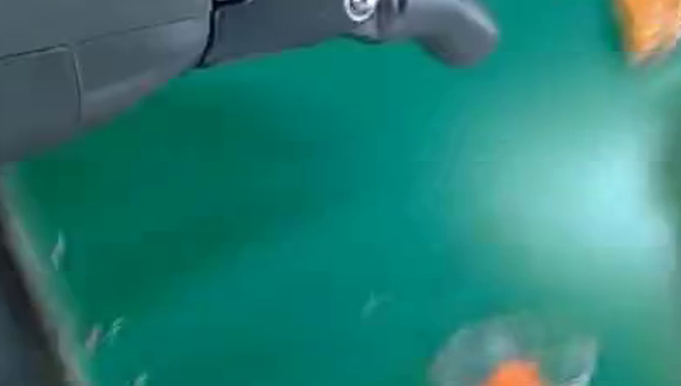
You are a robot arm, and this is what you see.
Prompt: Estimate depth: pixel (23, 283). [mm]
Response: 199

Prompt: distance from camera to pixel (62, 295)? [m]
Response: 0.204

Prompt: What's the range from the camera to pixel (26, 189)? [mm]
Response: 198

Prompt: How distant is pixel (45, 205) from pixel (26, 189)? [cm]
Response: 0.7

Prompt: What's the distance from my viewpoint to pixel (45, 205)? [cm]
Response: 20.1

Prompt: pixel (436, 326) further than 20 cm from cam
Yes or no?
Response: Yes.

